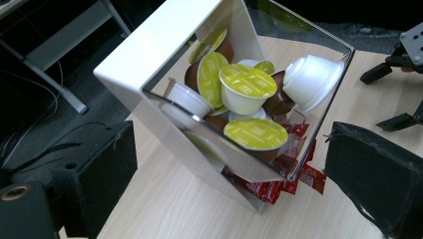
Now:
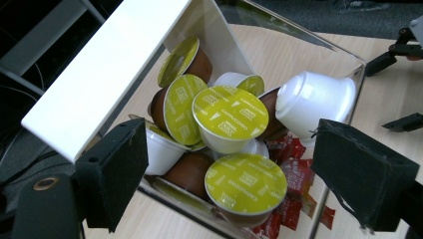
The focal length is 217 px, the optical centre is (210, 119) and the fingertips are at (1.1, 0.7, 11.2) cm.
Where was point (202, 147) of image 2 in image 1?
[220, 113]
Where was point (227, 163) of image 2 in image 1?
[242, 122]
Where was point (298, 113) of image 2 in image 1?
[299, 82]
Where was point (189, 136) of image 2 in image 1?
[213, 100]
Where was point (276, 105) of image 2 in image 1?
[283, 79]
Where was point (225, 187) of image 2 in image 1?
[240, 134]
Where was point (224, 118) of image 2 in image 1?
[243, 83]
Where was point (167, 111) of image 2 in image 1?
[200, 75]
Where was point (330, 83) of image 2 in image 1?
[326, 62]
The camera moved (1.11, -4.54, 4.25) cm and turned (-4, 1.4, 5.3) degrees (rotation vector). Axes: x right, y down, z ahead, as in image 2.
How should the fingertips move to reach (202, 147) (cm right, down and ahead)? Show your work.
In image 1: (220, 113)
Lens distortion: small
Corrected for the turn = (220, 113) rotated by (4, -1.4, -5.3) degrees = (213, 97)
Parallax in y = 97 - 147 = -50 px
Pixels from centre = 97 - 119 = -22 px
Depth = (focal length · move down - pixels from centre · move ahead) / parallax = (217 · (-4.54) - (-22) · 4.25) / (-50) = (-985.18 - (-93.5)) / (-50) = -891.68 / (-50) = 17.8 cm
Right of the camera = (x - centre x) · depth / focal length = (202 - 210) · 17.8 / 217 = -0.7 cm
Down from the camera = (y - centre y) · depth / focal length = (147 - 119) · 17.8 / 217 = 2.3 cm
From the fingertips = (right, down, depth) - fingertips = (-0.7, 2.3, 17.8) - (1.1, 0.7, 11.2) = (-1.8, 1.6, 6.6) cm
Between the fingers? no
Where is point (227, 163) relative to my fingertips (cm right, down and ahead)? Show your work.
In image 1: (242, 122)
Lens distortion: small
Corrected for the turn = (242, 122) rotated by (4, -1.4, -5.3) degrees = (236, 104)
Parallax in y = 104 - 163 = -59 px
Pixels from centre = 104 - 119 = -15 px
Depth = (focal length · move down - pixels from centre · move ahead) / parallax = (217 · (-4.54) - (-15) · 4.25) / (-59) = (-985.18 - (-63.75)) / (-59) = -921.43 / (-59) = 15.6 cm
Right of the camera = (x - centre x) · depth / focal length = (227 - 210) · 15.6 / 217 = 1.2 cm
Down from the camera = (y - centre y) · depth / focal length = (163 - 119) · 15.6 / 217 = 3.2 cm
From the fingertips = (right, down, depth) - fingertips = (1.2, 3.2, 15.6) - (1.1, 0.7, 11.2) = (0.1, 2.5, 4.4) cm
Between the fingers? no
